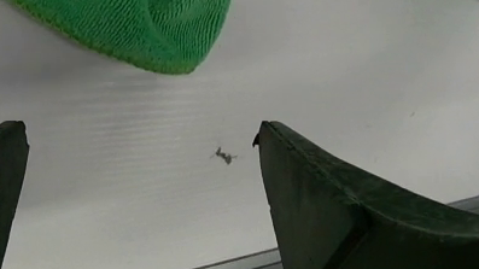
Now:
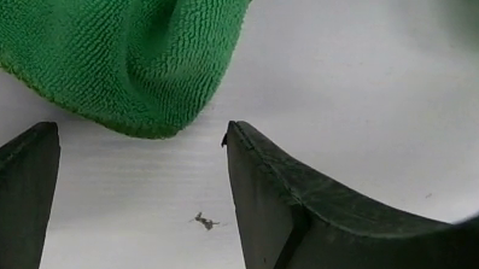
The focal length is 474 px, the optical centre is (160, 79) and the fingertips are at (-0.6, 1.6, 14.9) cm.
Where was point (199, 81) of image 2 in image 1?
[208, 18]
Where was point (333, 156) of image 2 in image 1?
[326, 83]
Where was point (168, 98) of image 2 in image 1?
[184, 37]
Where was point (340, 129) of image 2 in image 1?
[329, 57]
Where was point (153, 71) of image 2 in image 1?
[171, 12]
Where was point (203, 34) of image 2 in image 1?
out of view
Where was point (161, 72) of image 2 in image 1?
[177, 13]
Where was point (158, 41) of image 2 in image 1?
out of view
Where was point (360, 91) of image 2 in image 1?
[341, 18]
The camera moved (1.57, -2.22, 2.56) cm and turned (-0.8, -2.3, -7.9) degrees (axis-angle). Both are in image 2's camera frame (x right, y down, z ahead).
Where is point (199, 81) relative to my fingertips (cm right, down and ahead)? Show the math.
Same point in image 1: (208, 18)
Lens distortion: small
Without the rotation = (208, 18) rotated by (0.8, 2.3, 7.9) degrees = (236, 19)
Parallax in y = 19 − 81 = -62 px
Pixels from centre = 19 − 79 = -60 px
Depth = (focal length × move down − pixels from centre × move ahead) / parallax = (474 × (-2.22) − (-60) × 2.56) / (-62) = (-1052.28 − (-153.6)) / (-62) = -898.68 / (-62) = 14.5 cm
Right of the camera = (x − centre x) × depth / focal length = (199 − 160) × 14.5 / 474 = 1.2 cm
Down from the camera = (y − centre y) × depth / focal length = (81 − 79) × 14.5 / 474 = 0.1 cm
From the fingertips = (right, down, depth) − fingertips = (1.2, 0.1, 14.5) − (-0.6, 1.6, 14.9) = (1.8, -1.5, -0.4) cm
Between the fingers? maybe
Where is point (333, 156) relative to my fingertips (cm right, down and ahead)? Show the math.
Same point in image 1: (326, 83)
Lens distortion: small
Without the rotation = (326, 83) rotated by (0.8, 2.3, 7.9) degrees = (346, 101)
Parallax in y = 101 − 156 = -55 px
Pixels from centre = 101 − 79 = 22 px
Depth = (focal length × move down − pixels from centre × move ahead) / parallax = (474 × (-2.22) − 22 × 2.56) / (-55) = (-1052.28 − 56.32) / (-55) = -1108.6 / (-55) = 20.2 cm
Right of the camera = (x − centre x) × depth / focal length = (333 − 160) × 20.2 / 474 = 7.4 cm
Down from the camera = (y − centre y) × depth / focal length = (156 − 79) × 20.2 / 474 = 3.3 cm
From the fingertips = (right, down, depth) − fingertips = (7.4, 3.3, 20.2) − (-0.6, 1.6, 14.9) = (8.0, 1.7, 5.3) cm
Between the fingers? no
